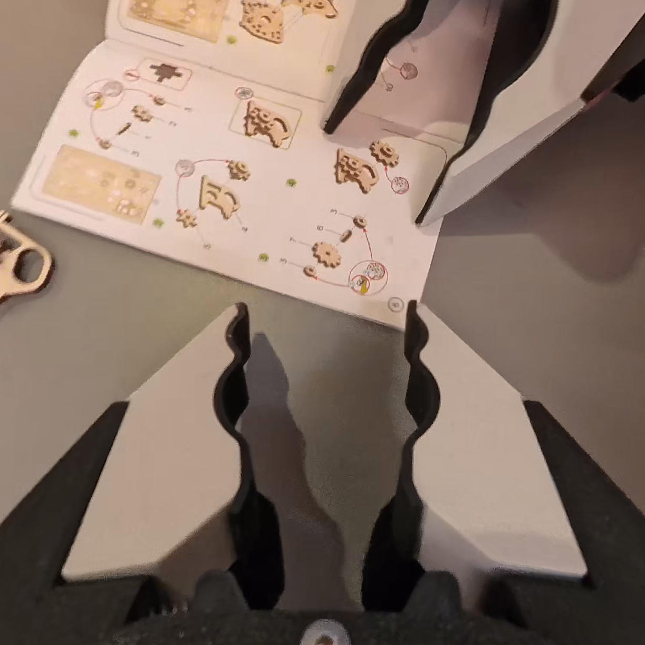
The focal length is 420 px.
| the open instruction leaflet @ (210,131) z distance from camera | 0.19 metres |
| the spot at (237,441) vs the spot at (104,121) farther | the spot at (104,121) |
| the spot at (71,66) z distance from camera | 0.20 metres |
